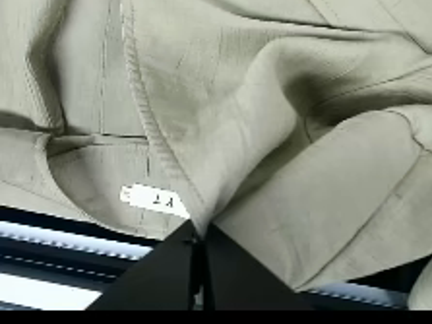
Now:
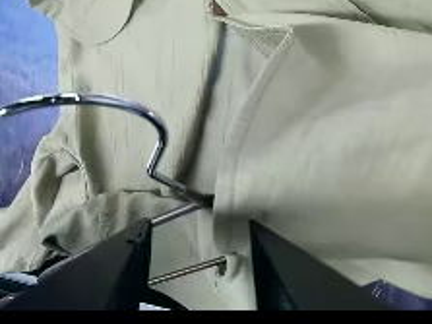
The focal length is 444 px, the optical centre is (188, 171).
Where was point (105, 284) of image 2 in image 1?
on the gripper
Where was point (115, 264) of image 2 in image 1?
on the gripper
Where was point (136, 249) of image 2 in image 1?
on the gripper
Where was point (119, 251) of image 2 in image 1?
on the gripper
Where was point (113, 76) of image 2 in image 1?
out of view
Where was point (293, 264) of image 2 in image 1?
on the gripper
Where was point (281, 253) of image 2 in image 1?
on the gripper
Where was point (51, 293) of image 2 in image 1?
on the gripper
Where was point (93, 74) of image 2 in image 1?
out of view
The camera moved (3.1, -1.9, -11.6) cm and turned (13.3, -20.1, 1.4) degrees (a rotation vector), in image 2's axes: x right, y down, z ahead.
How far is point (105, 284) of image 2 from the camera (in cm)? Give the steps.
Same point in image 1: it moves with the camera, so can't triangulate
Depth ~ 13.1 cm
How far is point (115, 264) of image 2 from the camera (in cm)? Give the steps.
Same point in image 1: it moves with the camera, so can't triangulate
Depth ~ 14.4 cm
